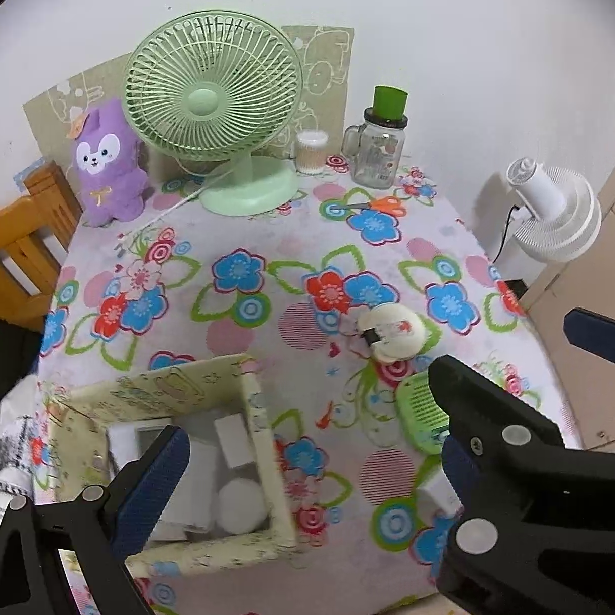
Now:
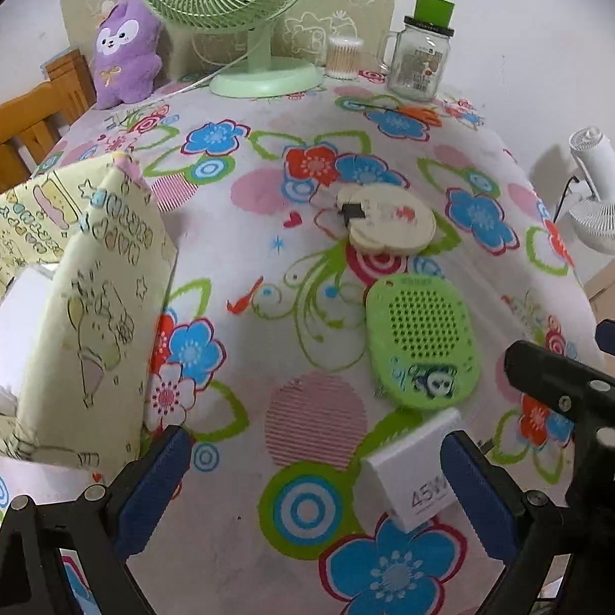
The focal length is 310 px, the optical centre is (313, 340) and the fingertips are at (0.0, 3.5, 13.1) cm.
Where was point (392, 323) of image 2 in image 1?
[413, 410]
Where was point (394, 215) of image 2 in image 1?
[398, 330]
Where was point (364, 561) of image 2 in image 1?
[432, 541]
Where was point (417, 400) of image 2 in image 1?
[437, 449]
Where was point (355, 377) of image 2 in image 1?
[401, 445]
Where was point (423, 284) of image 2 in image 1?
[426, 378]
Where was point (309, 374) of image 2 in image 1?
[376, 452]
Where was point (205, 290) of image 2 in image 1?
[296, 417]
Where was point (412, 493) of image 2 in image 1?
[448, 498]
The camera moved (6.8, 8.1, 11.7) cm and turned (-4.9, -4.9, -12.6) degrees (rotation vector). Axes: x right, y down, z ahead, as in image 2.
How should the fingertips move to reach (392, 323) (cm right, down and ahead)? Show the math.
In image 1: (413, 410)
Lens distortion: too large to triangulate
Depth by eye ≈ 18.4 cm
Right of the camera = (x - centre x) · depth / focal length = (392 - 313) · 18.4 / 310 = 4.7 cm
Down from the camera = (y - centre y) · depth / focal length = (323 - 340) · 18.4 / 310 = -1.0 cm
From the fingertips = (right, down, depth) - fingertips = (4.7, -1.0, 18.4) - (0.0, 3.5, 13.1) = (4.7, -4.5, 5.3) cm
Would closing now pinch that exact spot? no
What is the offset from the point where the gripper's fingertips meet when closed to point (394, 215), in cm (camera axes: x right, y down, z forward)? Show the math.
In image 1: (398, 330)
Lens distortion: too large to triangulate
Depth by eye ≈ 21.9 cm
Right of the camera ≈ 6.3 cm
Down from the camera ≈ -9.6 cm
From the fingertips = (right, down, depth) - fingertips = (6.3, -9.6, 21.9) - (0.0, 3.5, 13.1) = (6.3, -13.1, 8.8) cm
Would closing now pinch that exact spot? no
